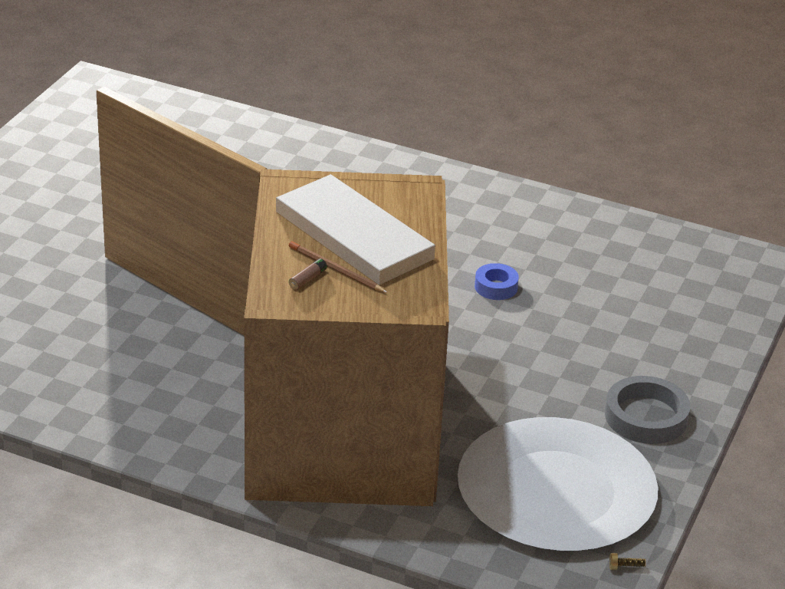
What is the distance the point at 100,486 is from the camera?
3535 mm

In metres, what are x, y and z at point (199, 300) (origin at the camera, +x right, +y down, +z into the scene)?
(-0.247, 0.007, 2.537)

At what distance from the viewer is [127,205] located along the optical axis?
2549 millimetres

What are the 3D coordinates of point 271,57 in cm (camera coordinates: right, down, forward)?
(-29.4, -57.9, 481.9)

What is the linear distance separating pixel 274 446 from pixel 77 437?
10.61 inches

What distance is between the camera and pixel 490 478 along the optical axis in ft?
7.538

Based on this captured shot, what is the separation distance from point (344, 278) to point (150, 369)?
0.384 meters

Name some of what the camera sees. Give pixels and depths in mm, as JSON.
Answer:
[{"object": "plate", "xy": [557, 483], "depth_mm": 2301}, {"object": "box", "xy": [355, 228], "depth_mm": 2219}]

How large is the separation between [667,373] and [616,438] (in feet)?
0.552

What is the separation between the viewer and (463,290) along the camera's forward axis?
2611 mm

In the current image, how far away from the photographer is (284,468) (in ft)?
7.330

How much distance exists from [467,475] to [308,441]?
0.667 ft

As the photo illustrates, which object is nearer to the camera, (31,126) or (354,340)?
(354,340)

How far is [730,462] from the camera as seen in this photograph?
144.13 inches

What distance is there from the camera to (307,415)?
218.8 centimetres

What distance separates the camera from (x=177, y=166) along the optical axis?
8.014 feet

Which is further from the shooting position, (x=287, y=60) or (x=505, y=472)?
(x=287, y=60)

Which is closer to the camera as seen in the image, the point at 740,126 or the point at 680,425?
the point at 680,425
